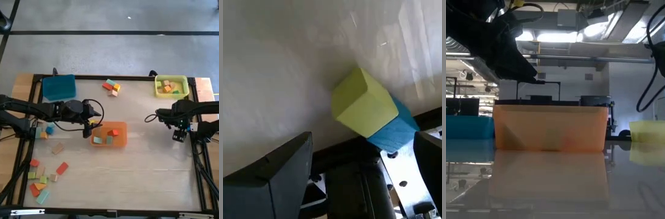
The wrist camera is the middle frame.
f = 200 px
### Left or right of the claw is the blue block near column 397, row 131?
Right

### Before grasping the yellow-green block near column 365, row 101, what lateral and vertical alignment move is needed? [meters] Roughly is fine.
0.00 m to the right; 0.02 m up

### Looking down the gripper's axis, how far ahead of the tips is the blue block near column 397, row 131? [meters] Roughly is fine.
Approximately 0.03 m

